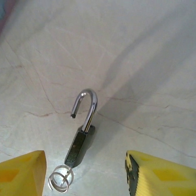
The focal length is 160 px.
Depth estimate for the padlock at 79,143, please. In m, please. 0.121
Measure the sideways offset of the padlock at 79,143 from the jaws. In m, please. left: 0.004
